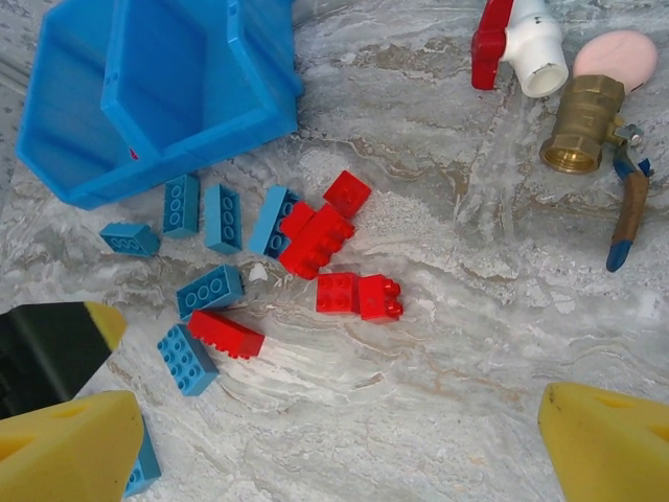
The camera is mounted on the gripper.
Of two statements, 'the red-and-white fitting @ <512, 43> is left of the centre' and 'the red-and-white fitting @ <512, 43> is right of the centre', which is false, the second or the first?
The first.
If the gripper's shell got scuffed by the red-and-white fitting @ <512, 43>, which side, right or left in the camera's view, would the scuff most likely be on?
Right.
